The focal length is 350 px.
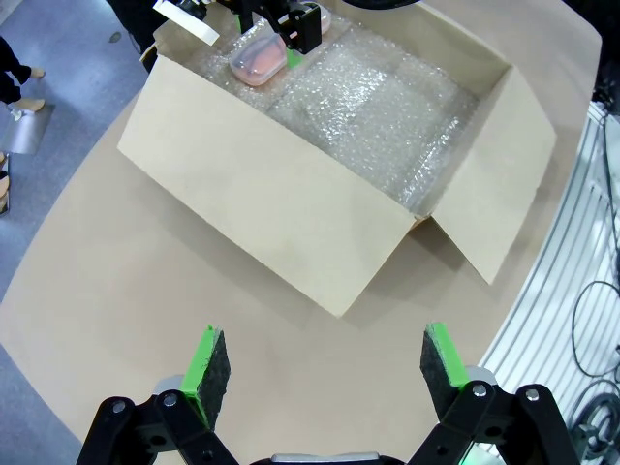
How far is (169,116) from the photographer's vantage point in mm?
359

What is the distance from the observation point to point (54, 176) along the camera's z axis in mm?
1342

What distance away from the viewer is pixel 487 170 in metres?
0.330

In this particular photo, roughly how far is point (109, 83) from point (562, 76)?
70.88 inches

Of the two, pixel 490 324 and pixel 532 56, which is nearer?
pixel 490 324

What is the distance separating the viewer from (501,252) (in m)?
0.350

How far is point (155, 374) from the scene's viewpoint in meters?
0.382

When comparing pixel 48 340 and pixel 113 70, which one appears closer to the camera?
pixel 48 340

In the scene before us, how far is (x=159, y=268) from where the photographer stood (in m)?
0.405

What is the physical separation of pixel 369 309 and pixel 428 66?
0.350 m

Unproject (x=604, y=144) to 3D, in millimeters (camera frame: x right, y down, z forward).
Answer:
(695, -220, 597)

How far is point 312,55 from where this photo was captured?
44.6 cm

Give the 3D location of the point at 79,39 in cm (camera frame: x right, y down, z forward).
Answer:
(-134.5, -116.3, 150.0)

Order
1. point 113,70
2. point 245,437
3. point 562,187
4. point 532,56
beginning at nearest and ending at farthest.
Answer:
point 245,437, point 562,187, point 532,56, point 113,70

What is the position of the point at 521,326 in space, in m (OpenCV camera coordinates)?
(0.379, 0.159, 0.536)

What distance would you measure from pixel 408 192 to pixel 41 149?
5.911 feet

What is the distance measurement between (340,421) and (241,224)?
25.6cm

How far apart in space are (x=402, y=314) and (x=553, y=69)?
0.516 meters

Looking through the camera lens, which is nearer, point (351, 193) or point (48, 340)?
point (351, 193)

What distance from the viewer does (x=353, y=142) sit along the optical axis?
422mm

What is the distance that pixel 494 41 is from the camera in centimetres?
47.2

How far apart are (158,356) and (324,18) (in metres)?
0.505

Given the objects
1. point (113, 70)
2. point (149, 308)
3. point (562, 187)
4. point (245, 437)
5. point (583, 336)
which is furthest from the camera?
point (113, 70)
